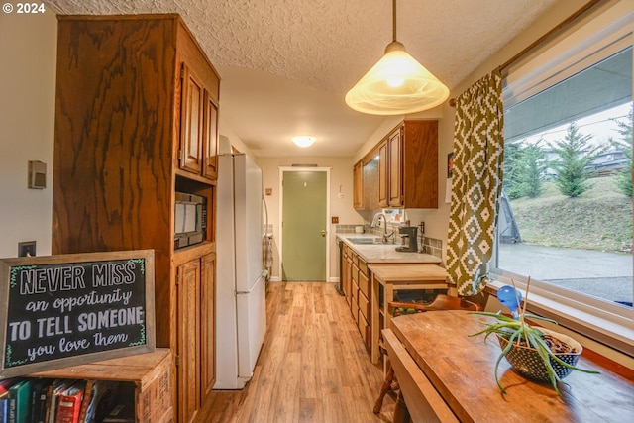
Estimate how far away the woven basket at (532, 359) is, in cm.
86.5
